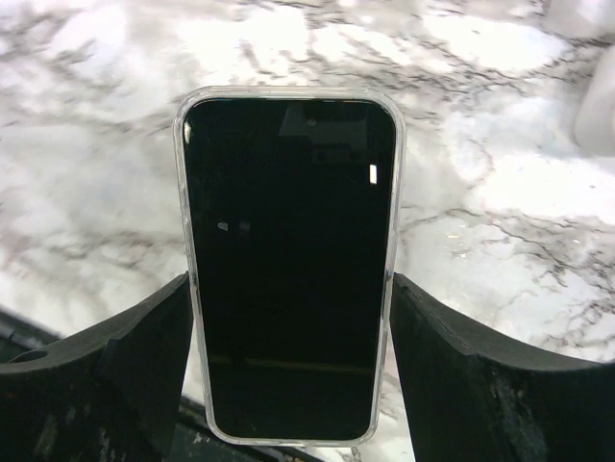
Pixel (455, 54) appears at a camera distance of 20.9 centimeters.
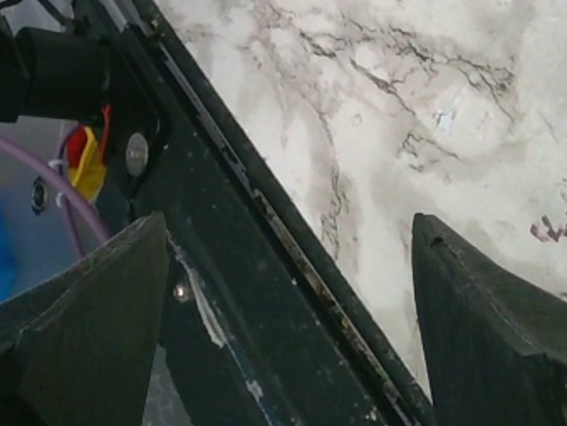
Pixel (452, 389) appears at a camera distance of 10.5 centimeters.
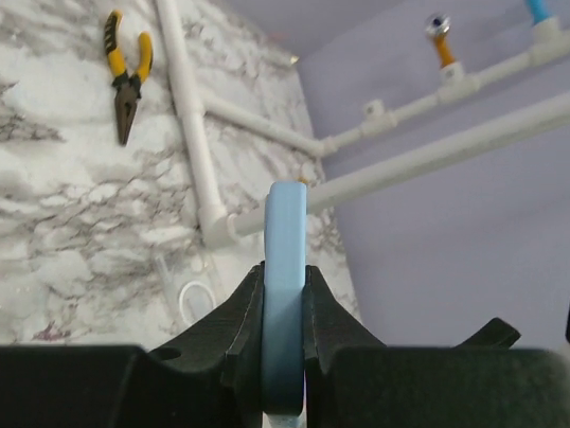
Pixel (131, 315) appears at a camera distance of 37.9 centimeters.
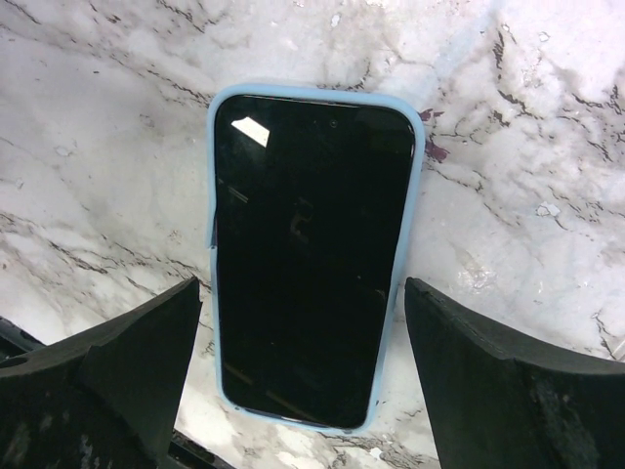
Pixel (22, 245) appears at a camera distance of 18.5 centimeters.
